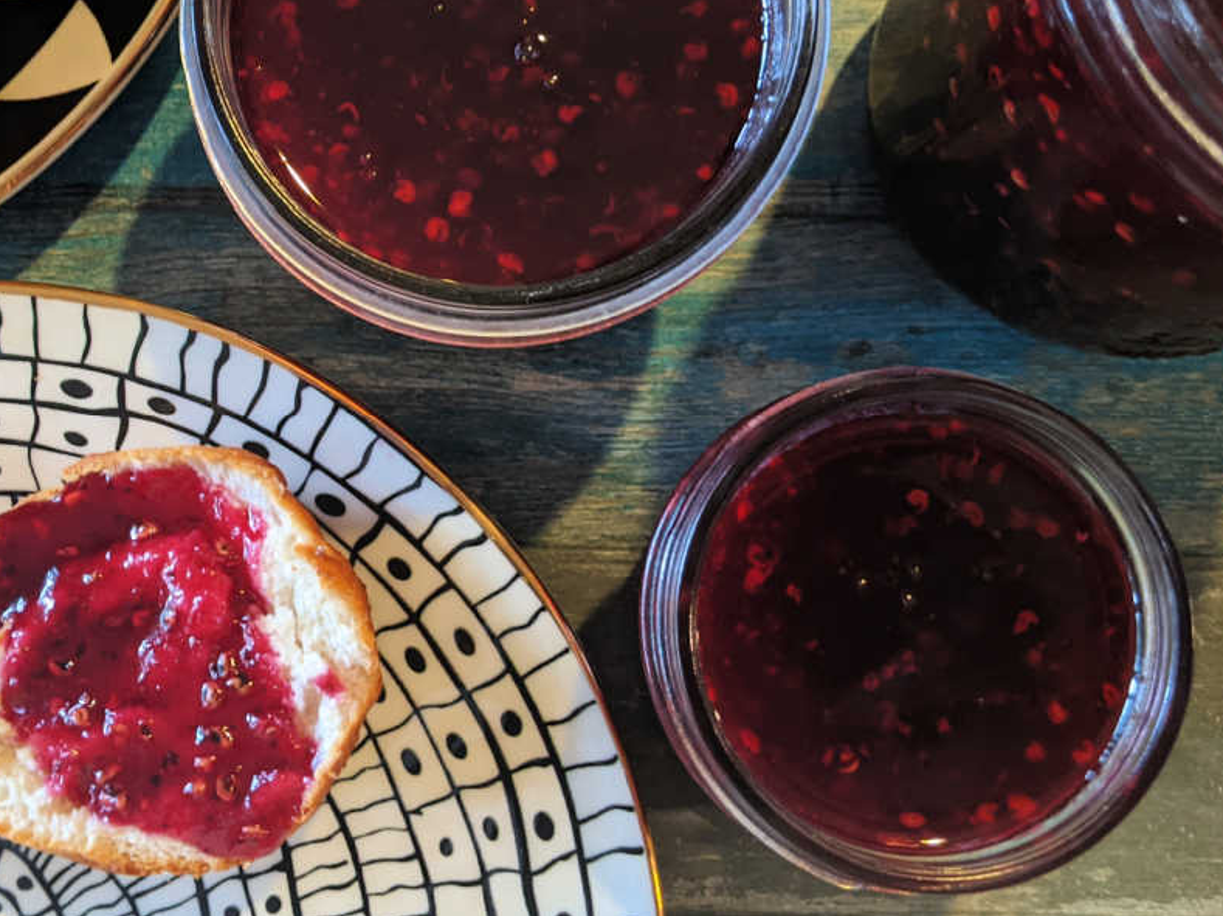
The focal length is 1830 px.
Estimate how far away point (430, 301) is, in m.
0.254
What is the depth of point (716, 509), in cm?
27.4
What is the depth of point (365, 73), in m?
0.257
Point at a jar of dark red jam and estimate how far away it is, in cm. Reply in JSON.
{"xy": [916, 633], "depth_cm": 27.6}
